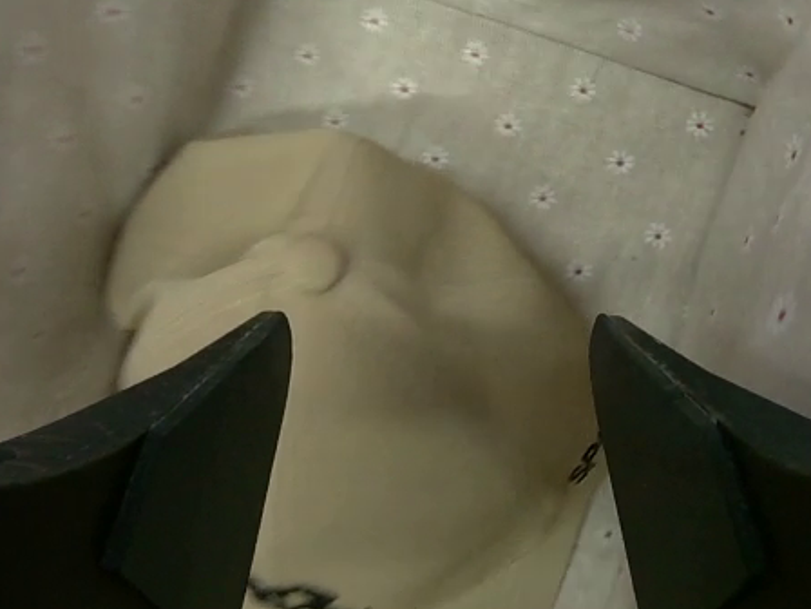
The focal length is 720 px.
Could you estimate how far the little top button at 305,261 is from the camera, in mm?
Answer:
199 mm
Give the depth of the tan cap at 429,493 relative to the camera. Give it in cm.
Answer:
20.6 cm
